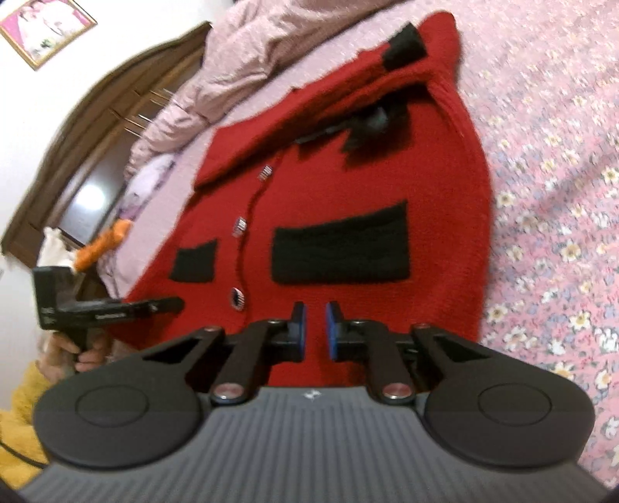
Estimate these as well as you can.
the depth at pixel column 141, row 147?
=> 42.3 in
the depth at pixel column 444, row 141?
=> 6.5 in
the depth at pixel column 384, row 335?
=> 3.4 in
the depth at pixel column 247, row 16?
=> 37.6 in
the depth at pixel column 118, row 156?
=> 47.5 in
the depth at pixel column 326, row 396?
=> 2.2 in
